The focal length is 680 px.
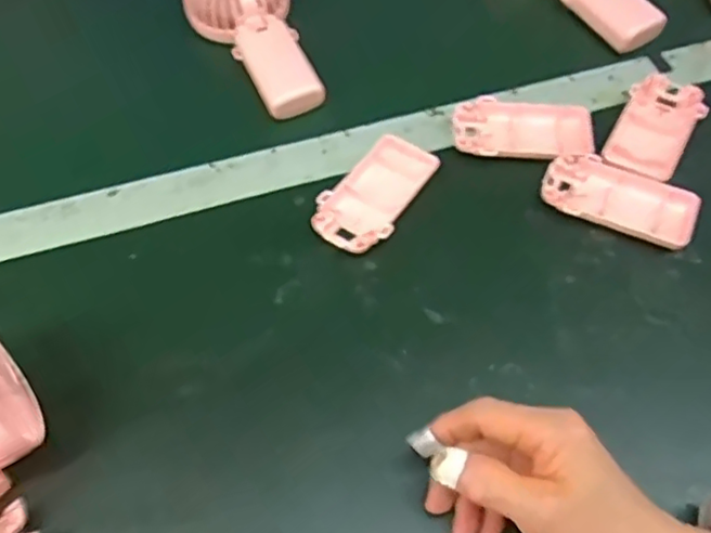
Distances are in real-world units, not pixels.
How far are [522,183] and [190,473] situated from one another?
28.8 centimetres

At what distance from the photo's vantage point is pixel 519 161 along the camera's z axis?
48.3 cm

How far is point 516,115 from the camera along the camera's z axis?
507mm

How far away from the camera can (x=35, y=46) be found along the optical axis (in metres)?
0.648

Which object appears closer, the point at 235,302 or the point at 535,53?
the point at 235,302

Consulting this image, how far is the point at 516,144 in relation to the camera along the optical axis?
0.492m

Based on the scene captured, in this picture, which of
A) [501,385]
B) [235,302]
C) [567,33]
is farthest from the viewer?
[567,33]

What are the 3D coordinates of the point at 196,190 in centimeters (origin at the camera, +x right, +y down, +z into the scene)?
(-11.2, -5.4, 48.3)

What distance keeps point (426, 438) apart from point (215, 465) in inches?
5.56

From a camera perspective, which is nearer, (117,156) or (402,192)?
(402,192)

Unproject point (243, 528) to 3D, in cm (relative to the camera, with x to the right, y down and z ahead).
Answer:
(-6.5, 15.1, 39.5)

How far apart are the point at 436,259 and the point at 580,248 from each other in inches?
3.82

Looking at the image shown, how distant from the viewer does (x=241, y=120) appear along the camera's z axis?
0.665 metres

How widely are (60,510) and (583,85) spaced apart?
467 millimetres

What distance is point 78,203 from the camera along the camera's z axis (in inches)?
19.02

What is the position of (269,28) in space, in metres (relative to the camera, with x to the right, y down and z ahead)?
(-0.071, -0.195, 0.561)

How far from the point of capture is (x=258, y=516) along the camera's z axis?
1.306 feet

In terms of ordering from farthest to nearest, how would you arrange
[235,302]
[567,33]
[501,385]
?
[567,33], [235,302], [501,385]

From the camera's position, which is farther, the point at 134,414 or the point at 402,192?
the point at 402,192

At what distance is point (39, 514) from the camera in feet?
1.248

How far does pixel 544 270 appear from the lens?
44.5 cm

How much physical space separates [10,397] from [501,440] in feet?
0.850

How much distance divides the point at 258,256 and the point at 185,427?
118 mm
